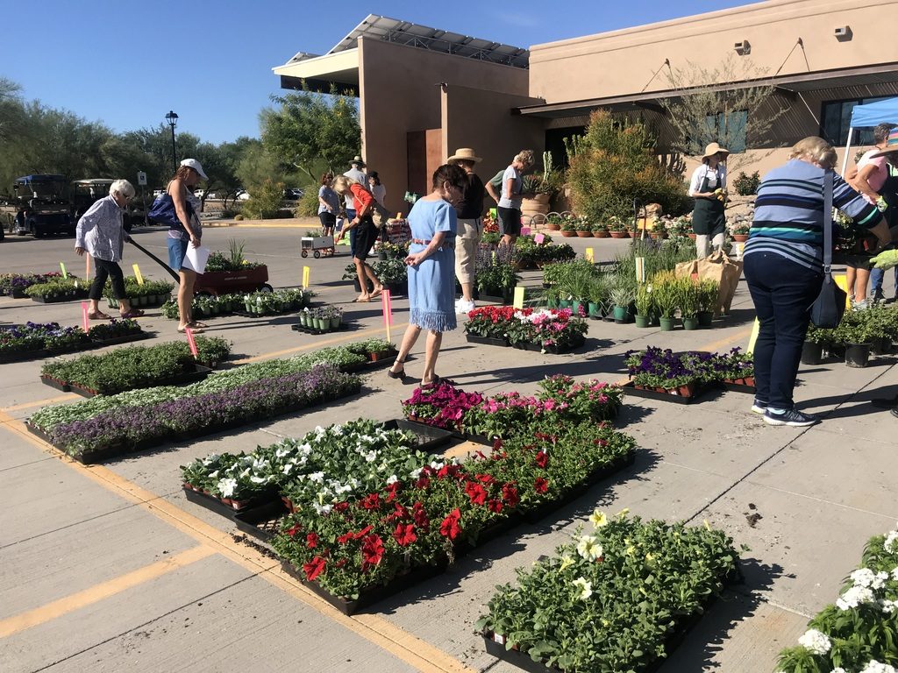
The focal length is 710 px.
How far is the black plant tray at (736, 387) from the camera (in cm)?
576.6
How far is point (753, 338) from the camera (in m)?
6.205
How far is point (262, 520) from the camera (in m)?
3.695
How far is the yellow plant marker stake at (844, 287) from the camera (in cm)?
673.4
